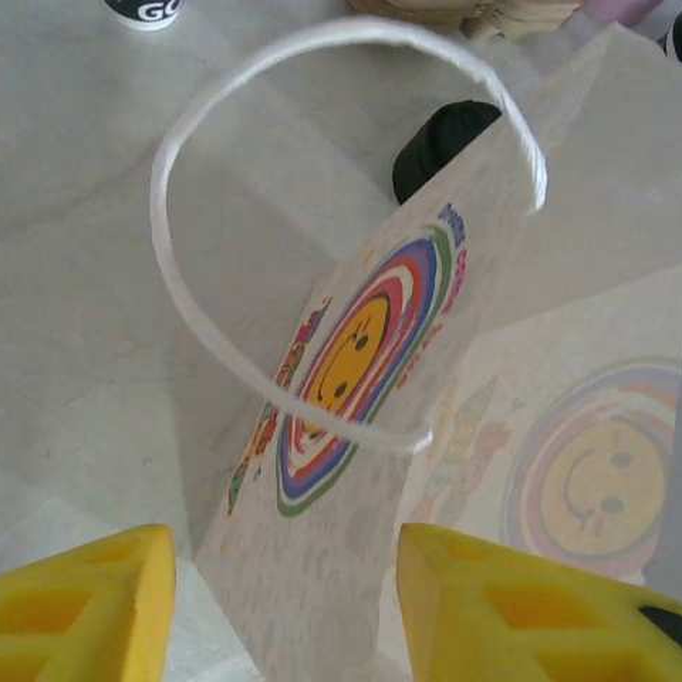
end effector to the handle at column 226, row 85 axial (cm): 40.3
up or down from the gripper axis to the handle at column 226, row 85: up
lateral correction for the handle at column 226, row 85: left
